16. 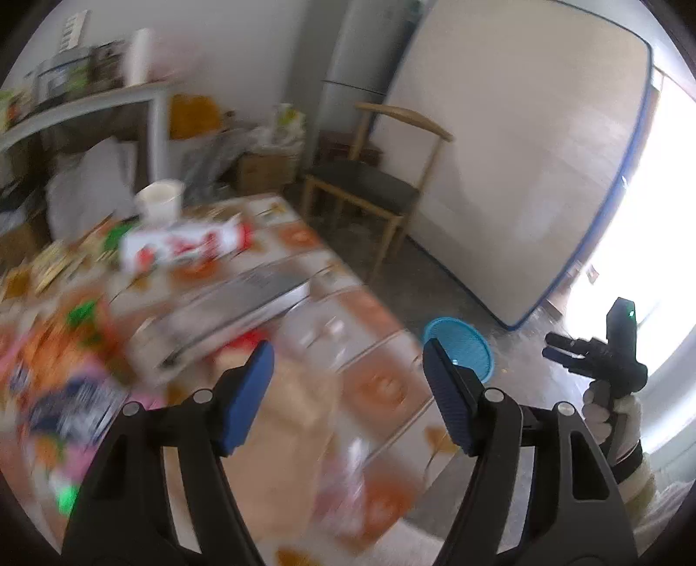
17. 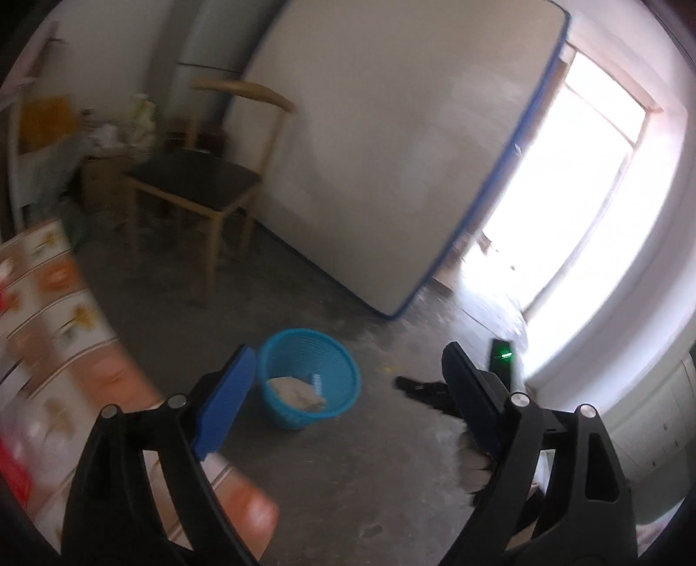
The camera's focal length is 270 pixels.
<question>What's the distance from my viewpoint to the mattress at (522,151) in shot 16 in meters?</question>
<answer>0.945</answer>
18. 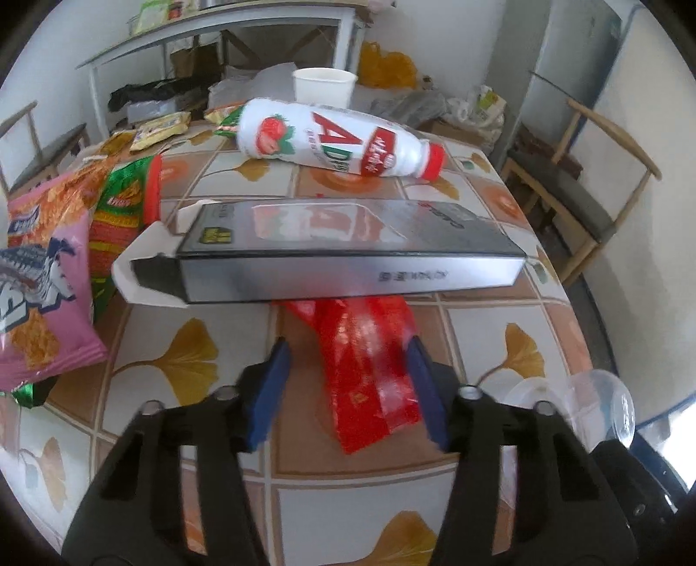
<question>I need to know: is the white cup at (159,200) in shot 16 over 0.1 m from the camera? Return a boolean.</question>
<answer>true</answer>
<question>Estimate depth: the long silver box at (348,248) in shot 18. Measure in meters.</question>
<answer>0.094</answer>
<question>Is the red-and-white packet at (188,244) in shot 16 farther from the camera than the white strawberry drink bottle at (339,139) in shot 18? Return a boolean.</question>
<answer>true</answer>
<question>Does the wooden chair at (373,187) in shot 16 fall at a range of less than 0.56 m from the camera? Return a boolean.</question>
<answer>false</answer>
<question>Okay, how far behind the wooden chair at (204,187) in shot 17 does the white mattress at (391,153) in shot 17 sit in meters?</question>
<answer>0.320</answer>
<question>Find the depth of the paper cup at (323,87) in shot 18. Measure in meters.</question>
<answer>0.237</answer>
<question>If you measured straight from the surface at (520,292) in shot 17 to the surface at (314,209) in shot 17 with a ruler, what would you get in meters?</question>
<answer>2.347</answer>
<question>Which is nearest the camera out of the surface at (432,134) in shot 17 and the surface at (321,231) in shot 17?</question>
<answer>surface at (432,134) in shot 17</answer>
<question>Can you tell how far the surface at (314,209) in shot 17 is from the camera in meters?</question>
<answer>1.194</answer>
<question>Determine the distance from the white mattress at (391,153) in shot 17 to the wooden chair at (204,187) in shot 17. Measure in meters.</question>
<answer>0.710</answer>
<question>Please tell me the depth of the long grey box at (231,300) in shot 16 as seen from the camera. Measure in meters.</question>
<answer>0.269</answer>
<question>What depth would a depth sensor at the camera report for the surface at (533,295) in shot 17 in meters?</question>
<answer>2.136</answer>
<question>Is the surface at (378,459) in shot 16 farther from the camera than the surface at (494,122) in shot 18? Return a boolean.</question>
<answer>false</answer>
